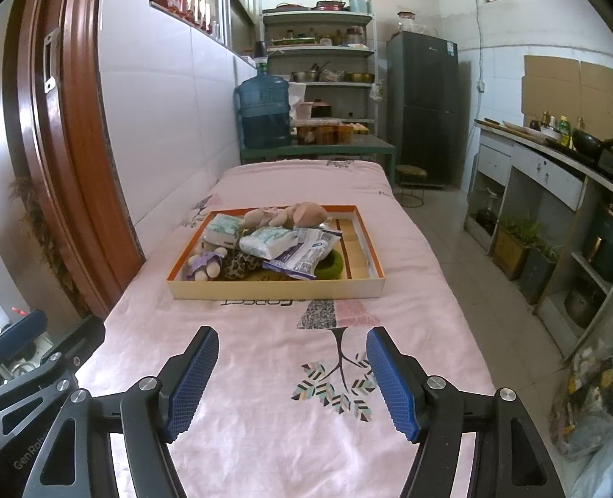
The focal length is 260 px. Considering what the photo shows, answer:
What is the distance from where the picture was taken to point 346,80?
197.9 centimetres

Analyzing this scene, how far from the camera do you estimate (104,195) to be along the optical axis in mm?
318

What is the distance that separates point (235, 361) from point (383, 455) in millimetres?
181

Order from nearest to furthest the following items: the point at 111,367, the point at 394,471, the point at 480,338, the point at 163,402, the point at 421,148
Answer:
1. the point at 163,402
2. the point at 394,471
3. the point at 111,367
4. the point at 480,338
5. the point at 421,148

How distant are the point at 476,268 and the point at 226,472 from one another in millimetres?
1473

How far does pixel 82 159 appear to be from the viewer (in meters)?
0.26

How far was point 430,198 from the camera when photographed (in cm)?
204.6

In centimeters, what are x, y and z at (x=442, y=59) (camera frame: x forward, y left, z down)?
(159.4, -119.8, -166.0)

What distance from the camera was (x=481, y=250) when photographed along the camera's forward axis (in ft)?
4.49

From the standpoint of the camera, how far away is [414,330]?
0.948ft

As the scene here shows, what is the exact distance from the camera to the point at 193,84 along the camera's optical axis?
63.4cm

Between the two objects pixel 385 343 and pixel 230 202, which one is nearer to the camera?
pixel 385 343

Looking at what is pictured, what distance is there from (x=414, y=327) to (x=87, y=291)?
1.839 ft

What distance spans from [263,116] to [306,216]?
3.507 feet

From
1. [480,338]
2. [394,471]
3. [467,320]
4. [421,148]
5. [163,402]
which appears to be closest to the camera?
[163,402]

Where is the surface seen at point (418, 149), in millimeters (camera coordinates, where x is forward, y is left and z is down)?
(2086, -1016, -902)

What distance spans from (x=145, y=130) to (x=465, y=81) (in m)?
2.63

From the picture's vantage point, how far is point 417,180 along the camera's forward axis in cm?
187.7

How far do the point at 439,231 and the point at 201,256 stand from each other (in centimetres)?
160.4

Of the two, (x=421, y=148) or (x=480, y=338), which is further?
(x=421, y=148)

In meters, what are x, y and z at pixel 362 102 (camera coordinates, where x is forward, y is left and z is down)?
(2.239, -0.563, -1.439)

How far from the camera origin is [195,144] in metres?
0.69

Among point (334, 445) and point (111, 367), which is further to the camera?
point (111, 367)
